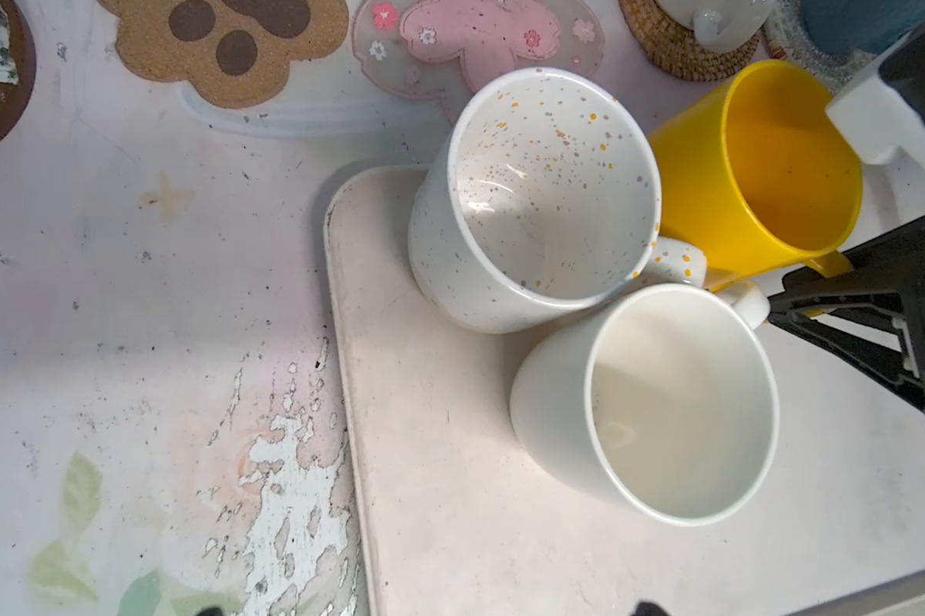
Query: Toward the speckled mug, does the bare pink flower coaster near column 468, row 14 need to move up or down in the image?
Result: down
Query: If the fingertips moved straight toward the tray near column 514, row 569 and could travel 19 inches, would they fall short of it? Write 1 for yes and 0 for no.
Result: 0
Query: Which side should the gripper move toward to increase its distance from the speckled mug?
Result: left
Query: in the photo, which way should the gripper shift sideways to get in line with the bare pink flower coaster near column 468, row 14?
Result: right
